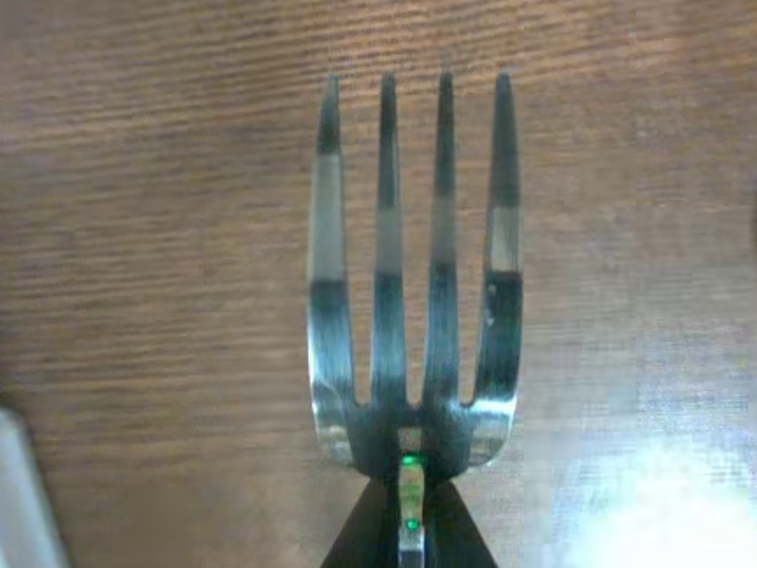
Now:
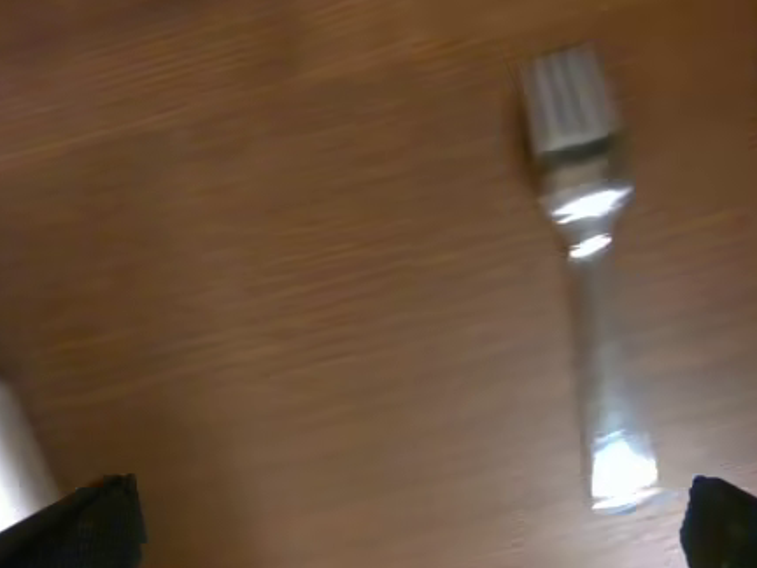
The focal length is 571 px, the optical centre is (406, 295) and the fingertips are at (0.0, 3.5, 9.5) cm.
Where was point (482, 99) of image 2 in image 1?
[745, 141]
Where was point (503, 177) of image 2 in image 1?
[745, 261]
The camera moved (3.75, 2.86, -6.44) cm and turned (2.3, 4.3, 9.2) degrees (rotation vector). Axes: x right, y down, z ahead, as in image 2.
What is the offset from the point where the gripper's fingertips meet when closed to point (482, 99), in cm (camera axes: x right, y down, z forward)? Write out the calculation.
Match in image 1: (745, 141)
Lens distortion: small
With the camera's turn undone = (745, 141) rotated by (-2.3, -4.3, -9.2) degrees = (661, 125)
Shift in x = 661 - 482 = 179 px
Pixels from centre = 661 - 406 = 255 px
Depth = (focal length * move right - pixels from centre * move ahead) / shift = (571 * 3.75 - 255 * (-6.44)) / 179 = (2141.25 - (-1642.2)) / 179 = 3783.45 / 179 = 21.1 cm
Right of the camera = (x - centre x) * depth / focal length = (482 - 406) * 21.1 / 571 = 2.8 cm
Down from the camera = (y - centre y) * depth / focal length = (99 - 295) * 21.1 / 571 = -7.2 cm
Offset = (right, down, depth) - fingertips = (2.8, -7.2, 21.1) - (0.0, 3.5, 9.5) = (2.8, -10.7, 11.6) cm
Between the fingers? no
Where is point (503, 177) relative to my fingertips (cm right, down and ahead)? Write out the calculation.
Match in image 1: (745, 261)
Lens distortion: small
With the camera's turn undone = (745, 261) rotated by (-2.3, -4.3, -9.2) degrees = (681, 237)
Shift in x = 681 - 503 = 178 px
Pixels from centre = 681 - 406 = 275 px
Depth = (focal length * move right - pixels from centre * move ahead) / shift = (571 * 3.75 - 275 * (-6.44)) / 178 = (2141.25 - (-1771)) / 178 = 3912.25 / 178 = 22.0 cm
Right of the camera = (x - centre x) * depth / focal length = (503 - 406) * 22.0 / 571 = 3.7 cm
Down from the camera = (y - centre y) * depth / focal length = (177 - 295) * 22.0 / 571 = -4.5 cm
Offset = (right, down, depth) - fingertips = (3.7, -4.5, 22.0) - (0.0, 3.5, 9.5) = (3.7, -8.0, 12.5) cm
Between the fingers? no
